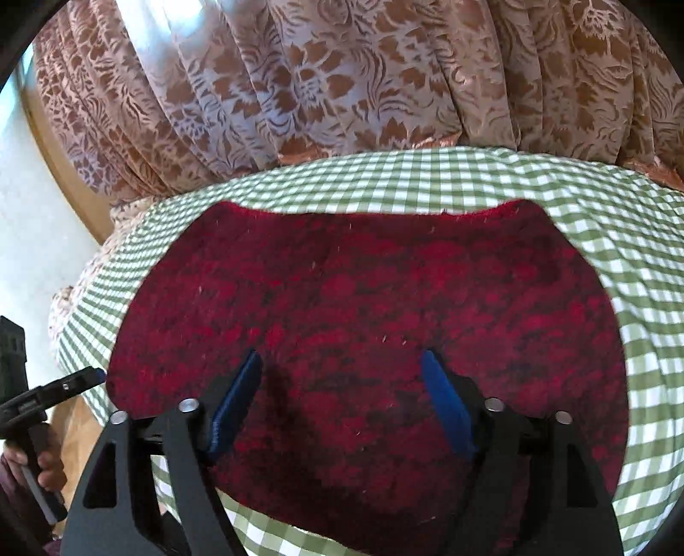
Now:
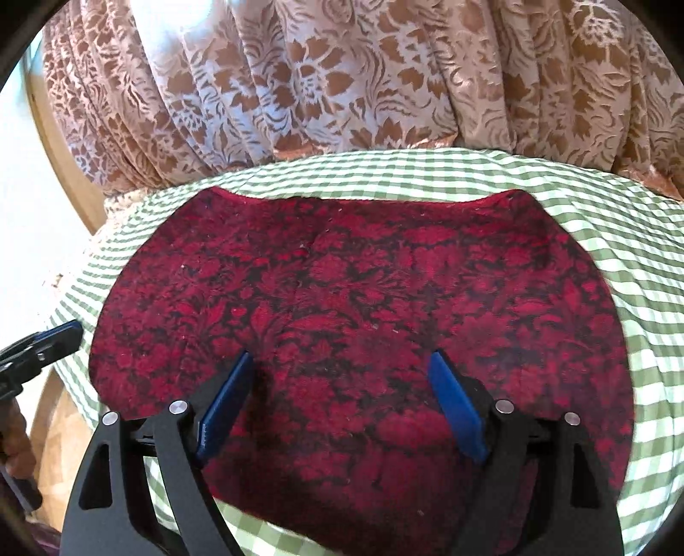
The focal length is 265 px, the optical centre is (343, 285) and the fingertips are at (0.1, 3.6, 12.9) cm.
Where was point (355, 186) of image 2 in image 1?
[363, 192]
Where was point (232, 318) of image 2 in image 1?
[249, 339]
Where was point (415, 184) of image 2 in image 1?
[422, 189]
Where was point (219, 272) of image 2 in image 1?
[236, 293]
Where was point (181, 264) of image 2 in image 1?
[198, 285]
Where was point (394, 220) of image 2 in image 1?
[404, 233]
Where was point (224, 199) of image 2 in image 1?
[235, 214]
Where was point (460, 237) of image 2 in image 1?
[469, 250]
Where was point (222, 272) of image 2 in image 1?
[238, 293]
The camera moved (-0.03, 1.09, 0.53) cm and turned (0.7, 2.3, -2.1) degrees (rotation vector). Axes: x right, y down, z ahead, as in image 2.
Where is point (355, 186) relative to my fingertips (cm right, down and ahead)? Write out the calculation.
Same point in image 1: (363, 192)
Lens distortion: small
Without the rotation = (363, 192) rotated by (-0.7, -2.3, 2.1) degrees = (356, 196)
Shift in y = 196 - 186 = 10 px
Pixels from centre = 196 - 285 = -89 px
Depth = (focal length * move down - pixels from centre * move ahead) / shift = (265 * 1.09 - (-89) * 0.53) / 10 = (288.85 - (-47.17)) / 10 = 336.02 / 10 = 33.6 cm
Right of the camera: about 1.7 cm
Down from the camera: about -13.3 cm
From the fingertips = (right, down, depth) - fingertips = (1.7, -13.3, 33.6) - (0.1, 3.6, 12.9) = (1.6, -16.9, 20.7) cm
Between the fingers? no
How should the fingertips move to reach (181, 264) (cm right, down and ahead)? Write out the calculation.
Same point in image 1: (198, 285)
Lens distortion: too large to triangulate
Depth: about 18.6 cm
Right of the camera: about -13.1 cm
Down from the camera: about -1.7 cm
From the fingertips = (right, down, depth) - fingertips = (-13.1, -1.7, 18.6) - (0.1, 3.6, 12.9) = (-13.2, -5.3, 5.7) cm
Between the fingers? no
